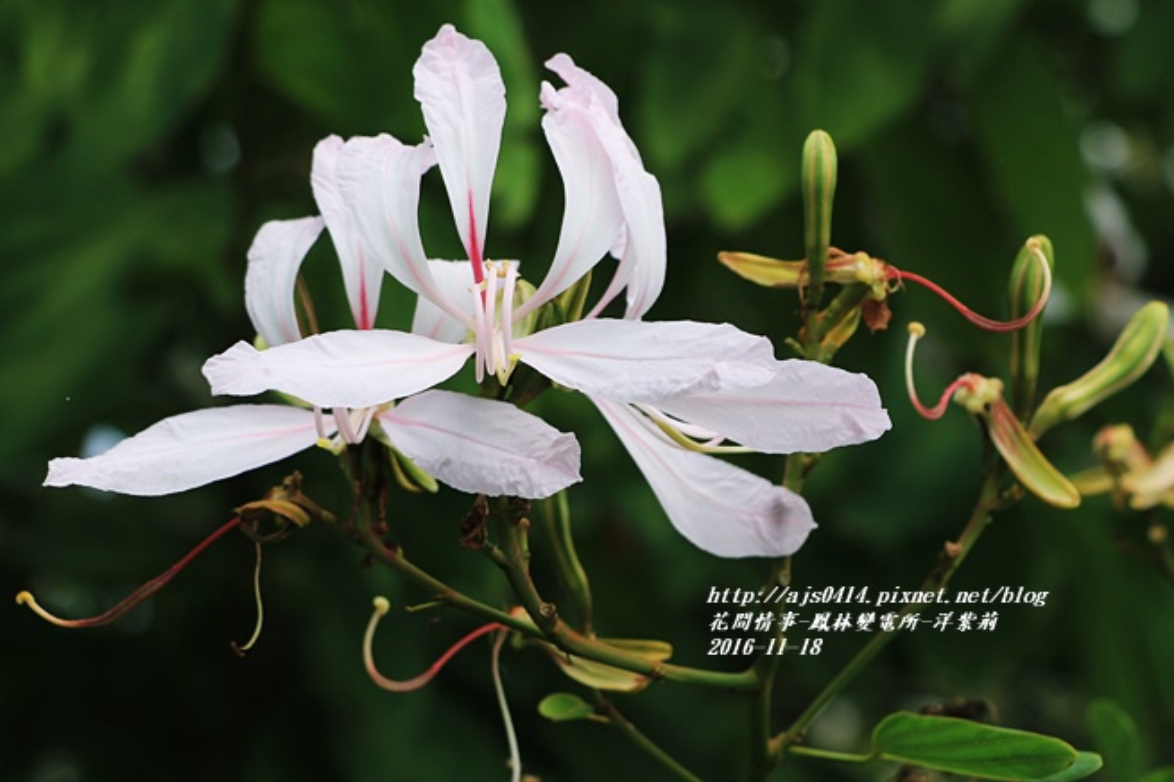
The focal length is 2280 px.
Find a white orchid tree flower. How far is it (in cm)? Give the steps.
Pixel: (581, 348)
Endpoints: (339, 165), (818, 451)
Size in the image = √((818 - 339)² + (451 - 165)²) = 558 px
Real size ≈ 8.5 cm
Depth = focal length × real size / size in the image = 2280 × 8.5 / 558 = 34.7 cm
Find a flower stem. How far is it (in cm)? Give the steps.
Pixel: (583, 641)
Endpoints: (483, 551), (748, 691)
Size in the image = √((748 - 483)² + (691 - 551)²) = 300 px
Real size ≈ 4.7 cm
Depth = focal length × real size / size in the image = 2280 × 4.7 / 300 = 35.7 cm
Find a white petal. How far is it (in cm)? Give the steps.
Pixel: (190, 451)
Endpoints: (47, 483), (316, 425)
Size in the image = √((316 - 47)² + (483 - 425)²) = 275 px
Real size ≈ 4.2 cm
Depth = focal length × real size / size in the image = 2280 × 4.2 / 275 = 34.8 cm
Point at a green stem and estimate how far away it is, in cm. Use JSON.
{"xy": [775, 662], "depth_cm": 36.7}
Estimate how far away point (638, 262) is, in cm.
35.1
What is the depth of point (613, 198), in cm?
35.4
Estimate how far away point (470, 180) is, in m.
0.358
